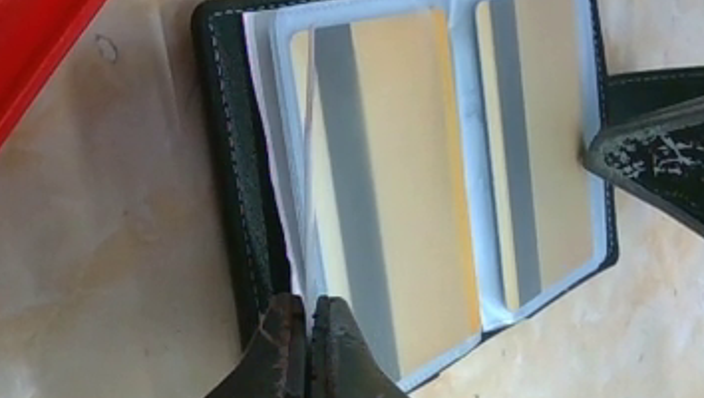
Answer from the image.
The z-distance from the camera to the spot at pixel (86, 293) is 16.4 cm.
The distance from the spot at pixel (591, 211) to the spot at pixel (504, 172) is 5.7 cm.
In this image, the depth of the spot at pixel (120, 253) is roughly 16.9 cm.
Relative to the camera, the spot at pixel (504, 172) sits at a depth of 23.6 cm.
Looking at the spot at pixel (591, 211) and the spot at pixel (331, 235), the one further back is the spot at pixel (591, 211).
